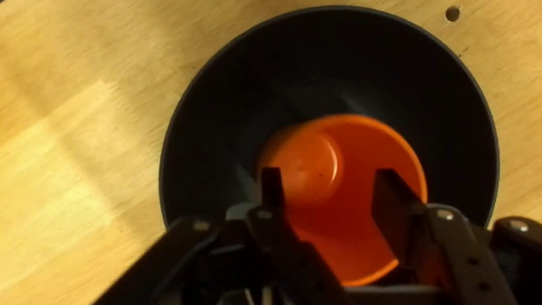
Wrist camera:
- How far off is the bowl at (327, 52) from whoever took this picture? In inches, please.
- ~9.8 inches
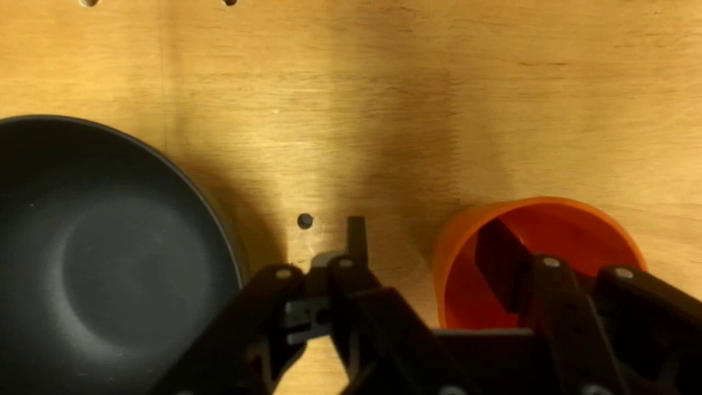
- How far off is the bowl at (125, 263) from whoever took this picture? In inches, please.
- ~9.6 inches
